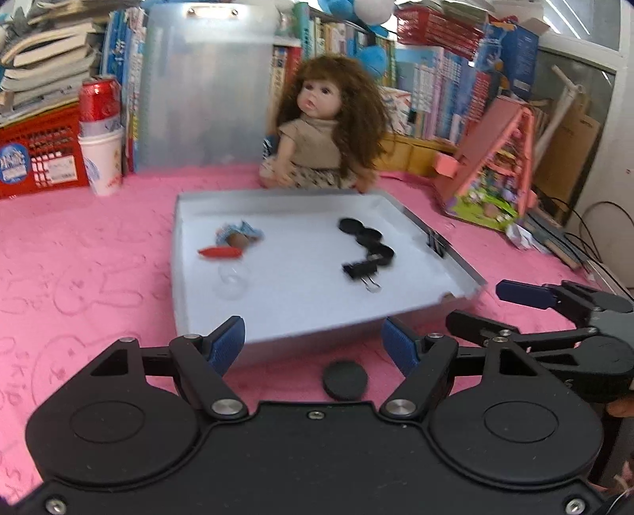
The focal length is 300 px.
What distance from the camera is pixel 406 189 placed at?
574 millimetres

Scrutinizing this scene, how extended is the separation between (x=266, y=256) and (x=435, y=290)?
0.622 feet

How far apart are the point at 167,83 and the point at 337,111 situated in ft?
0.947

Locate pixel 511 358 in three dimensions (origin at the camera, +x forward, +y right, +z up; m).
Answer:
(0.076, 0.064, -0.035)

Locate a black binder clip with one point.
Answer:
[361, 272]

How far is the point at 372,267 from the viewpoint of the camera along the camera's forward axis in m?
0.310

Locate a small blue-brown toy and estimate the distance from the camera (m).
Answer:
(240, 234), 0.309 m

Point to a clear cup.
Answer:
(232,280)

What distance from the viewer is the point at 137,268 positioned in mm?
261

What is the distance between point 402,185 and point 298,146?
0.838 feet

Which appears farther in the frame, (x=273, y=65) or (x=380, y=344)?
(x=273, y=65)

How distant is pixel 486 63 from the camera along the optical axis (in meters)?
0.596

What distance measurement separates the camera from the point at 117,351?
0.076 metres

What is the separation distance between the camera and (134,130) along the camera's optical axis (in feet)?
1.303

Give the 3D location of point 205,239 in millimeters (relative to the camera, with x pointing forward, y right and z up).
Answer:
(313, -124, 12)

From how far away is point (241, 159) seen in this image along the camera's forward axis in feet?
1.622

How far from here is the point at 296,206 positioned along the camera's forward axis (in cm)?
39.9

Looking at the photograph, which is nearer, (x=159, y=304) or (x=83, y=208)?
(x=159, y=304)

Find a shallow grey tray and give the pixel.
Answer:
[180,278]

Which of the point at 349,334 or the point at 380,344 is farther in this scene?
the point at 380,344

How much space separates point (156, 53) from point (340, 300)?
1.559 feet
